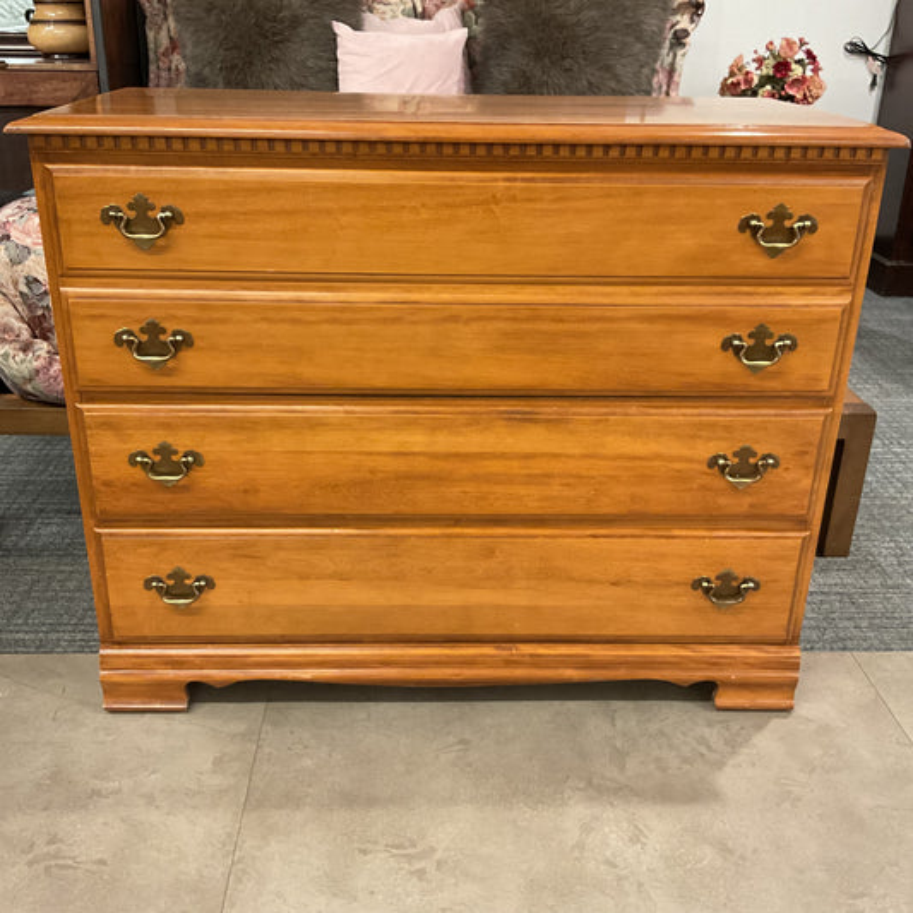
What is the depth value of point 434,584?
about 2.20 metres
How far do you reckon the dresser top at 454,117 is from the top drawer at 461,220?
about 0.14 metres
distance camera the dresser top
about 1.98 metres
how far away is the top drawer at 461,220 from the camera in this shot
about 1.98 metres
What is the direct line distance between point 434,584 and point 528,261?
about 0.51 metres
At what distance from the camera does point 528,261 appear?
about 2.00 metres
